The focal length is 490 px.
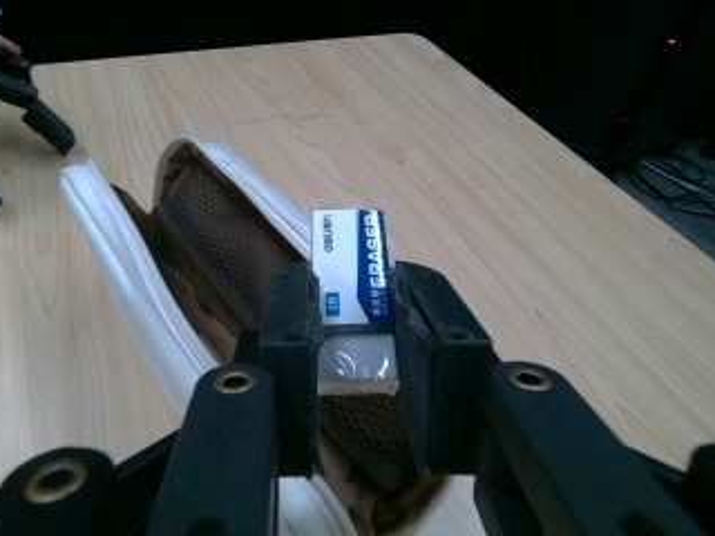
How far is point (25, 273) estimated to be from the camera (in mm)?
287

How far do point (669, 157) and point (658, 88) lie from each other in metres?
0.541

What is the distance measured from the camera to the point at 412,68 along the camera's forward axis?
574 mm

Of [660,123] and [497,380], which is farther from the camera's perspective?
[660,123]

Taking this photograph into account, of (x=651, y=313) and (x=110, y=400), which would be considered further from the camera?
(x=651, y=313)

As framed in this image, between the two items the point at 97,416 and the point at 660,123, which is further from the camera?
the point at 660,123

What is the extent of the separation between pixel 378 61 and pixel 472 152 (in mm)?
190

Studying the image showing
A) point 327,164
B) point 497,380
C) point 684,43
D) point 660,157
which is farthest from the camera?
point 660,157

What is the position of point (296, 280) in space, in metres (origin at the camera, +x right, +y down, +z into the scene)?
(-0.012, 0.002, 0.094)

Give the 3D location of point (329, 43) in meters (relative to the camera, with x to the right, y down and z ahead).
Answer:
(-0.035, -0.274, 0.589)

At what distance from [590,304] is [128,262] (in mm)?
308

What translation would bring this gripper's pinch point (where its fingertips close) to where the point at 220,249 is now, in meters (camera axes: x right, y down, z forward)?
(-0.068, -0.016, 0.126)

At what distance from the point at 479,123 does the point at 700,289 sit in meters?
0.243

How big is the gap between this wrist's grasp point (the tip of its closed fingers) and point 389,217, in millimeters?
276

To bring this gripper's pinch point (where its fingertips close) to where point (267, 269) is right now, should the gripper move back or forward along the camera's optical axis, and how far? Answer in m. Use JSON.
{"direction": "forward", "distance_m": 0.112}

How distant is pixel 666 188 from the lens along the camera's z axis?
5.928ft

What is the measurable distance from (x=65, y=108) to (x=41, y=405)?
296mm

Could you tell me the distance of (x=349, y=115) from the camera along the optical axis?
18.86 inches

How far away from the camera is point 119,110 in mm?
423

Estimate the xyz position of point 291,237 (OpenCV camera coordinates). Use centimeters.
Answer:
(-2.8, -1.3, 20.5)

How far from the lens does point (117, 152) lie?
1.252 feet

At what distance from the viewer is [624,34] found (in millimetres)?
1417

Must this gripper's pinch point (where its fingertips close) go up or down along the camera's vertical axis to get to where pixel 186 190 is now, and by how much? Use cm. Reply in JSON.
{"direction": "up", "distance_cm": 4.8}

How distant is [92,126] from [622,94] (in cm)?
158.2

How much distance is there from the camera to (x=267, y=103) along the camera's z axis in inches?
18.51

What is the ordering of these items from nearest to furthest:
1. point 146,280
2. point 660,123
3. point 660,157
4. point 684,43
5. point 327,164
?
point 146,280 < point 327,164 < point 684,43 < point 660,123 < point 660,157

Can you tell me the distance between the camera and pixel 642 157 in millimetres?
1786
